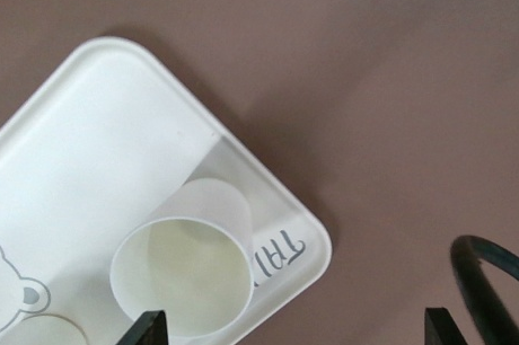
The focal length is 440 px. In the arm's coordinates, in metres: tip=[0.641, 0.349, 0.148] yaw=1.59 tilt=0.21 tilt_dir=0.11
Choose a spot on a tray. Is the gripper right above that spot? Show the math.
Tray: pixel (86, 131)
Where the gripper would land: (302, 172)
Gap right in the picture ~ -0.141 m
Gap up in the picture ~ 0.035 m
Picture right, in the arm's axes = (cos(yaw), sin(yaw)) = (cos(1.59), sin(1.59)) = (-0.019, 1.000)
Picture up, in the arm's axes = (-sin(yaw), cos(yaw)) = (-1.000, -0.019)
Move = gap right * picture right + gap up * picture up = -0.141 * (-0.019, 1.000) + 0.035 * (-1.000, -0.019) = (-0.032, -0.142) m
Goal = tip + move = (0.641, 0.349) + (-0.032, -0.142) = (0.609, 0.207) m
Length of the move = sqrt((-0.032)**2 + (-0.142)**2) = 0.146 m
Lined up (within 0.02 m)? 0.146 >= 0.02, so no
